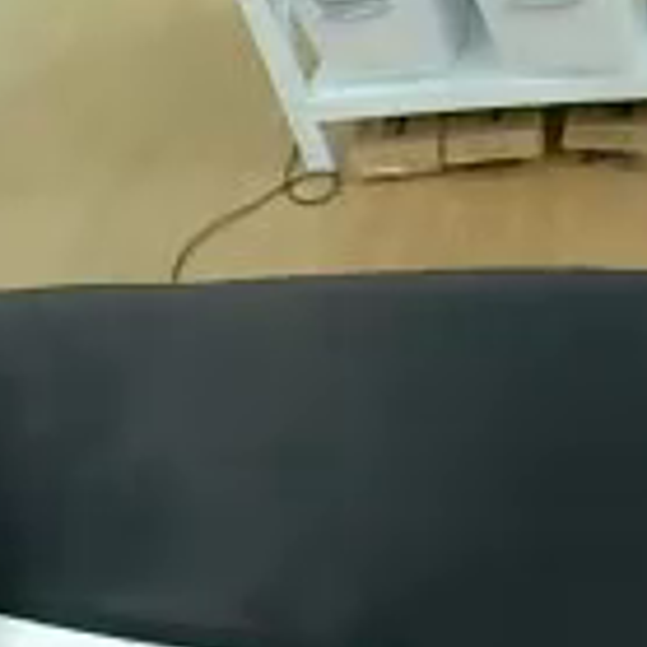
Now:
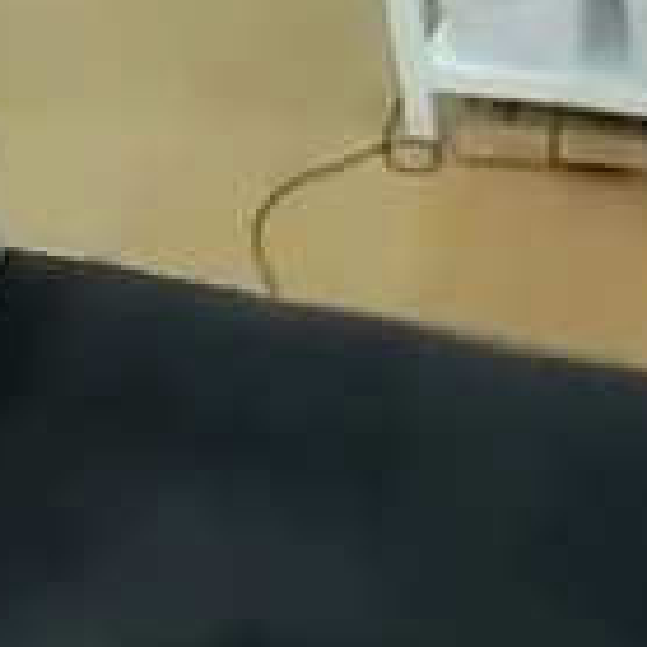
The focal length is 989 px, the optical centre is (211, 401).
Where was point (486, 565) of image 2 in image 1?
[126, 451]
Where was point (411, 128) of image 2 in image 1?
[310, 162]
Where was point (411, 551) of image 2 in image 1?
[71, 451]
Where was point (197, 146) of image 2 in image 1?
[118, 216]
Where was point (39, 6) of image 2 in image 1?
out of view
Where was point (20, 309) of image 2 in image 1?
out of view
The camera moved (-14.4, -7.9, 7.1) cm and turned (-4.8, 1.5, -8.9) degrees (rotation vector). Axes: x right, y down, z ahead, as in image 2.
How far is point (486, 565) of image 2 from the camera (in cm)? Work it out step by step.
Same point in image 1: (126, 451)
Lens distortion: too large to triangulate
Depth ≈ 33.9 cm
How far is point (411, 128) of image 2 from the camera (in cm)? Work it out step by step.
Same point in image 1: (310, 162)
Lens distortion: too large to triangulate
Depth ≈ 174.7 cm
